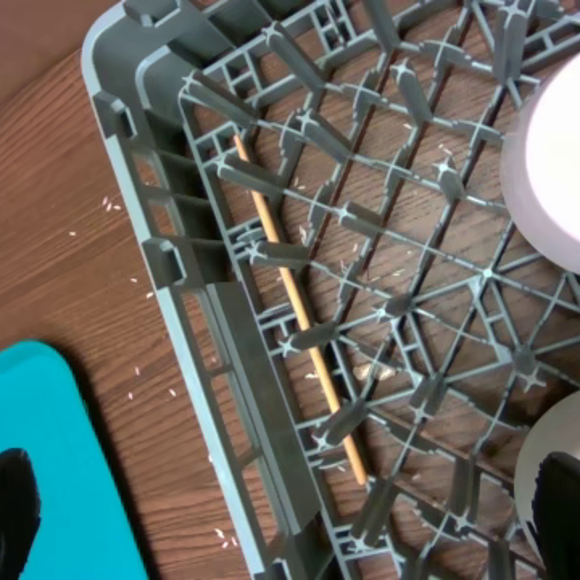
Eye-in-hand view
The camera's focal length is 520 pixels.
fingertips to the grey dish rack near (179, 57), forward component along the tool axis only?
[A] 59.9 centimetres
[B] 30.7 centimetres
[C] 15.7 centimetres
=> [B]
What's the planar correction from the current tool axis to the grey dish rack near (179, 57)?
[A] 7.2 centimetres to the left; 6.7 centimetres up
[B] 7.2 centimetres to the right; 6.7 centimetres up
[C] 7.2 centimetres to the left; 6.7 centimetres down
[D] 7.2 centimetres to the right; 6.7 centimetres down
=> [A]
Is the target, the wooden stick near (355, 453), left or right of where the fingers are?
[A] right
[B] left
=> [A]
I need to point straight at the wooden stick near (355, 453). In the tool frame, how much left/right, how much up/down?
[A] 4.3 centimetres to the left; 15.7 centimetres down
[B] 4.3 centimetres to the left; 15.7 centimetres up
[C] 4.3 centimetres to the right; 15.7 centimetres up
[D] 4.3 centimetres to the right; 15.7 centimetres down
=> [D]
